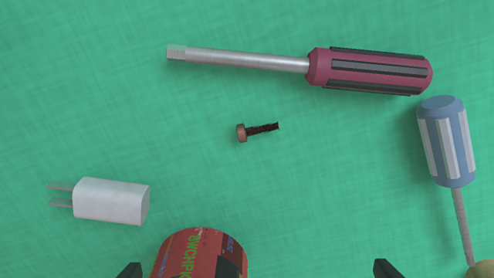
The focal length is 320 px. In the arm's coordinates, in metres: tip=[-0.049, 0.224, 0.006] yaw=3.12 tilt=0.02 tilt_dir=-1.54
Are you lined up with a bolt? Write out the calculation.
Bolt: at (254, 130)
Going straight down, the gripper lands at: (254, 153)
Gap right in the image ≈ 0.001 m
Gap up in the image ≈ 0.019 m
Image right, in the arm's axes = (cos(yaw), sin(yaw)) = (cos(3.12), sin(3.12)) = (-1.000, 0.022)
Image up, in the arm's axes = (-sin(yaw), cos(yaw)) = (-0.022, -1.000)
Move = gap right × image right + gap up × image up = 0.001 × (-1.000, 0.022) + 0.019 × (-0.022, -1.000) = (-0.001, -0.019) m
Goal = tip + move = (-0.049, 0.224) + (-0.001, -0.019) = (-0.050, 0.205) m
Distance to move = √((-0.001)² + (-0.019)²) = 0.019 m
Lined up (within 0.02 m)? 0.019 < 0.02, so yes
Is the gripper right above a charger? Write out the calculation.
Charger: at (105, 200)
Going straight down, the gripper lands at: (254, 153)
Gap right in the image ≈ -0.091 m
Gap up in the image ≈ -0.020 m
Image right, in the arm's axes = (cos(yaw), sin(yaw)) = (cos(3.12), sin(3.12)) = (-1.000, 0.022)
Image up, in the arm's axes = (-sin(yaw), cos(yaw)) = (-0.022, -1.000)
Move = gap right × image right + gap up × image up = -0.091 × (-1.000, 0.022) + (-0.020) × (-0.022, -1.000) = (0.091, 0.018) m
Goal = tip + move = (-0.049, 0.224) + (0.091, 0.018) = (0.042, 0.242) m
Distance to move = √(0.091² + 0.018²) = 0.093 m
Lined up (within 0.02 m)? 0.093 ≥ 0.02, so no
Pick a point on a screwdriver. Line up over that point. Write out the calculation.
Screwdriver: at (326, 67)
Going straight down, the gripper lands at: (254, 153)
Gap right in the image ≈ 0.037 m
Gap up in the image ≈ 0.057 m
Image right, in the arm's axes = (cos(yaw), sin(yaw)) = (cos(3.12), sin(3.12)) = (-1.000, 0.022)
Image up, in the arm's axes = (-sin(yaw), cos(yaw)) = (-0.022, -1.000)
Move = gap right × image right + gap up × image up = 0.037 × (-1.000, 0.022) + 0.057 × (-0.022, -1.000) = (-0.038, -0.056) m
Goal = tip + move = (-0.049, 0.224) + (-0.038, -0.056) = (-0.087, 0.168) m
Distance to move = √((-0.038)² + (-0.056)²) = 0.068 m
Lined up before the move (within 0.02 m)? 0.068 ≥ 0.02, so no
